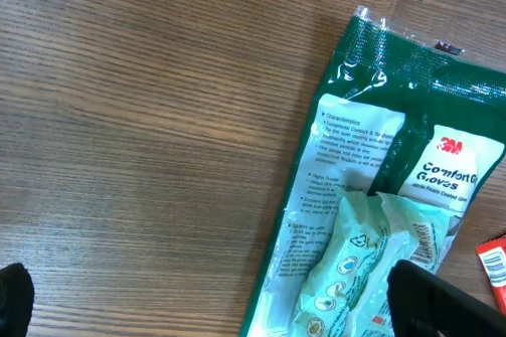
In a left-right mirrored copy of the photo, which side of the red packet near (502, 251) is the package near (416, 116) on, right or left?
Right.
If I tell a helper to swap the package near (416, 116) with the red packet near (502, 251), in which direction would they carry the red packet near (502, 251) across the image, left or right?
Left.
